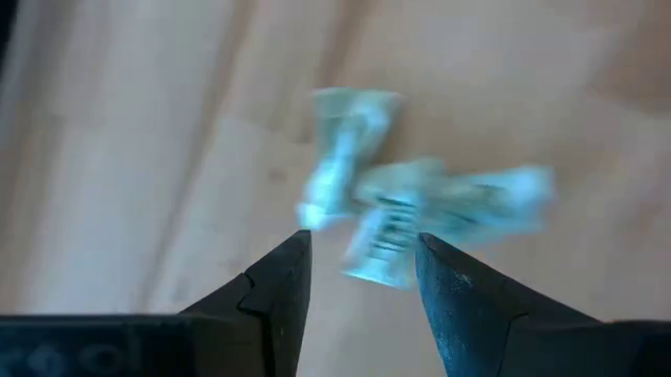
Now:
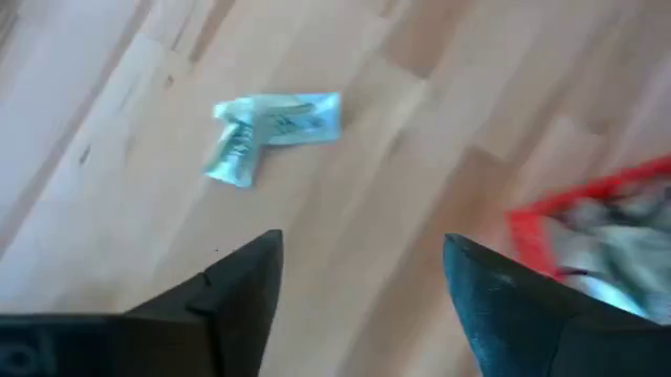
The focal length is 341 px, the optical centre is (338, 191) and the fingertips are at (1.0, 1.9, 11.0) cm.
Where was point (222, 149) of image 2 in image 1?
[372, 238]
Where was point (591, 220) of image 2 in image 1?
out of view
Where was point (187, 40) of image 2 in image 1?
[293, 111]
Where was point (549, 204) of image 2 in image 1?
out of view
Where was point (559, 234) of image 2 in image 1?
out of view
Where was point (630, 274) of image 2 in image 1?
out of view
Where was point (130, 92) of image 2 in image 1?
[221, 198]
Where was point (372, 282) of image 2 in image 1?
out of view
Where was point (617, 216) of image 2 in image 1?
out of view
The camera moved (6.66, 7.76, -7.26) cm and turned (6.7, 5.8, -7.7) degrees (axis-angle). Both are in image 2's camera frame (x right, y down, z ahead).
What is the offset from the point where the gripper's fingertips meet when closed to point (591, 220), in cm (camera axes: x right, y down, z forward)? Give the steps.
Match in image 1: out of view, so can't triangulate
Estimated depth ≈ 19.5 cm
Right of the camera ≈ 14.7 cm
Down from the camera ≈ 1.7 cm
From the fingertips = (right, down, depth) − fingertips = (14.7, 1.7, 19.5) − (1.0, 1.9, 11.0) = (13.7, -0.2, 8.5) cm
Would closing now pinch that exact spot? no
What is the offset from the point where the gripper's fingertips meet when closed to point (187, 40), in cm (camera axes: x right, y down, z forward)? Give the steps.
Match in image 1: (293, 111)
Lens distortion: small
Corrected for the turn = (293, 111) rotated by (-6.7, -5.8, 7.7) degrees = (267, 144)
Shift in y = 144 − 40 = 104 px
Pixels from centre = 144 − 191 = -47 px
Depth = (focal length × move down − pixels from centre × move ahead) / shift = (341 × 7.76 − (-47) × (-7.26)) / 104 = (2646.16 − 341.22) / 104 = 2304.94 / 104 = 22.2 cm
Right of the camera ≈ -9.9 cm
Down from the camera ≈ -10.0 cm
From the fingertips = (right, down, depth) − fingertips = (-9.9, -10.0, 22.2) − (1.0, 1.9, 11.0) = (-10.9, -11.9, 11.2) cm
Would closing now pinch that exact spot? no
